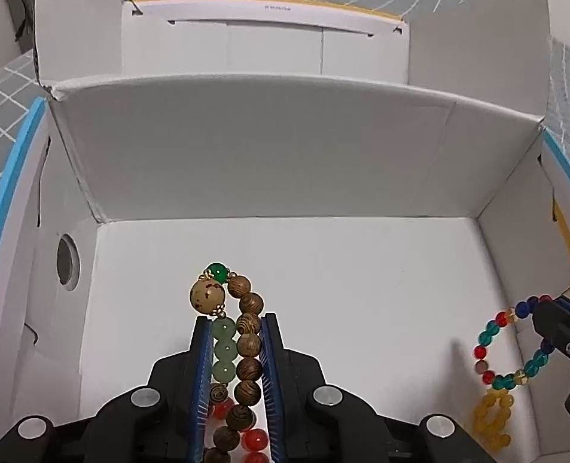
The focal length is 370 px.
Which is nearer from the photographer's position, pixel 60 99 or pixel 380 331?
pixel 60 99

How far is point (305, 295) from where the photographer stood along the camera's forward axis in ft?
0.801

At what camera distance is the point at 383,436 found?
0.207ft

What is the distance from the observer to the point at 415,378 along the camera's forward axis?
22.2 cm

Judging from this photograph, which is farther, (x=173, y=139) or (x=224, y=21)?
(x=224, y=21)

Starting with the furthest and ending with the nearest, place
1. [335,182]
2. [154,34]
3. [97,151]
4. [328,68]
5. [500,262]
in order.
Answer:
[328,68], [154,34], [500,262], [335,182], [97,151]

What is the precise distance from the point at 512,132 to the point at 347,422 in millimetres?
247

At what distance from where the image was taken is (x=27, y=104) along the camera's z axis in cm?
31.1

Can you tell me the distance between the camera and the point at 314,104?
0.640 feet

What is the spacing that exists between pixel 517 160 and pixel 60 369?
345 millimetres

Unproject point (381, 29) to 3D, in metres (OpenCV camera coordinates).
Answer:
(0.127, -0.248, 0.396)

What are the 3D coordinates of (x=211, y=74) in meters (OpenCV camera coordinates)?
(-0.035, -0.079, 0.170)

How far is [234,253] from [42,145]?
14.5cm

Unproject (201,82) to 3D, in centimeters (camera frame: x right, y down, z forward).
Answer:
(-4.0, -7.6, 17.2)

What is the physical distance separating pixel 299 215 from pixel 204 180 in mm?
80

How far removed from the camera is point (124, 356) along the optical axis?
0.654ft

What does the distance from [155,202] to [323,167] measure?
116 mm

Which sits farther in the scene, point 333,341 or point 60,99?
point 333,341

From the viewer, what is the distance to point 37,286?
144mm

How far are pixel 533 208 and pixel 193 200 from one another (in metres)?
0.258

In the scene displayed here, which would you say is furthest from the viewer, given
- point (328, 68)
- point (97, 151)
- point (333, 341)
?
point (328, 68)

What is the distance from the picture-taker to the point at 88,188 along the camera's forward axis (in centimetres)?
21.7

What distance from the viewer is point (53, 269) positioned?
0.166 metres
